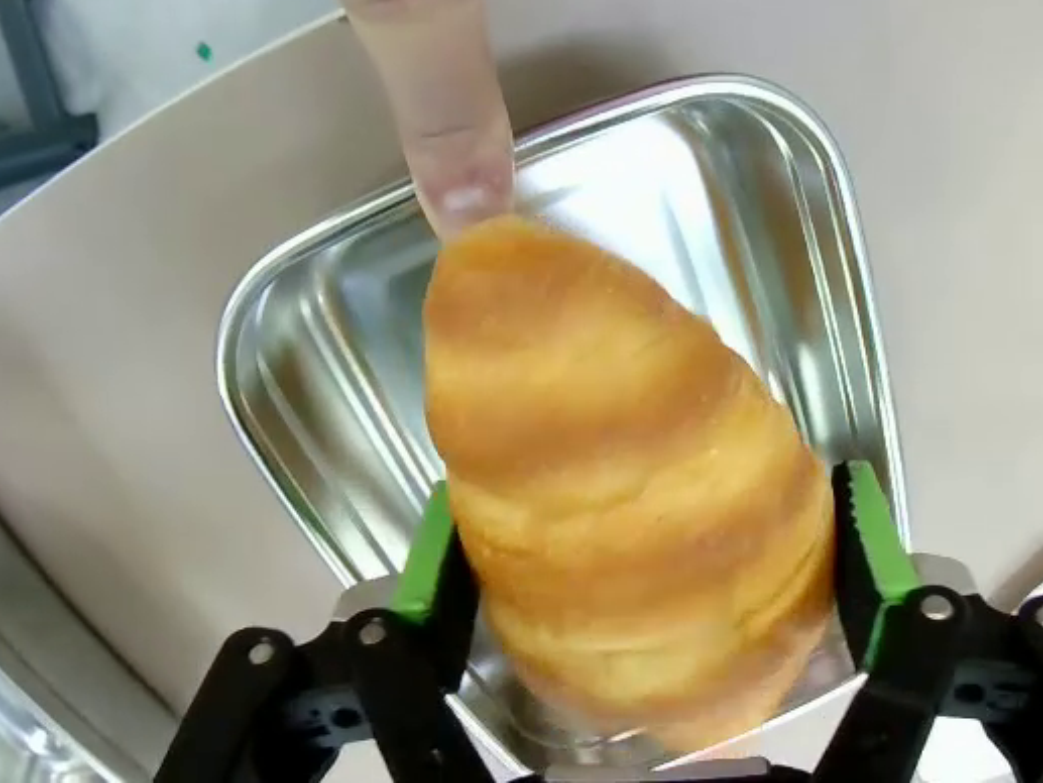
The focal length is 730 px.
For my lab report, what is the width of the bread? The width of the bread is 5.6 centimetres.
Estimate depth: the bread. From where the picture was taken, the bread is about 10.0 centimetres away.
